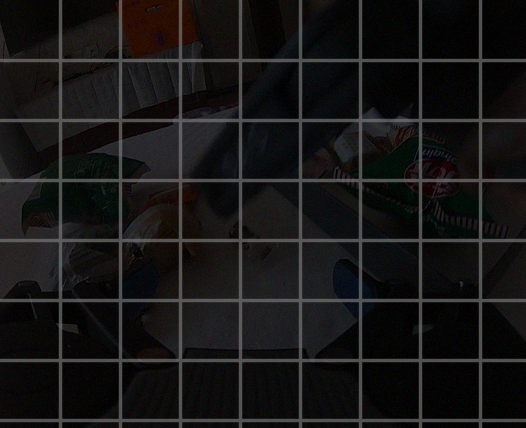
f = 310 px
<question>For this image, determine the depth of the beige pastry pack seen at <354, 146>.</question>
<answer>26.9 centimetres.</answer>
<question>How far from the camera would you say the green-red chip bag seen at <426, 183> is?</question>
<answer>16.3 centimetres.</answer>
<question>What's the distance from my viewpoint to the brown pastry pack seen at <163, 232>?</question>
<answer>20.9 centimetres.</answer>
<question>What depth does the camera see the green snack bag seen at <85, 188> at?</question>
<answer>25.8 centimetres.</answer>
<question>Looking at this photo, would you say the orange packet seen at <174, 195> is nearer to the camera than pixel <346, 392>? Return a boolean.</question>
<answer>False</answer>
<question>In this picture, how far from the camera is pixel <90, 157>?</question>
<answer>27.7 centimetres.</answer>
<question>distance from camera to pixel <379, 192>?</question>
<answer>17.5 centimetres.</answer>
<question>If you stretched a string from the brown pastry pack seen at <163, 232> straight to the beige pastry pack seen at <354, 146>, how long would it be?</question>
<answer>18.0 centimetres.</answer>
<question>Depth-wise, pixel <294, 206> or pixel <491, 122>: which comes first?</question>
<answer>Pixel <491, 122>.</answer>
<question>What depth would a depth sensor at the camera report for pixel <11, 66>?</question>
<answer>147.7 centimetres.</answer>
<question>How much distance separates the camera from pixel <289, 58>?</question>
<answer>6.5 centimetres.</answer>
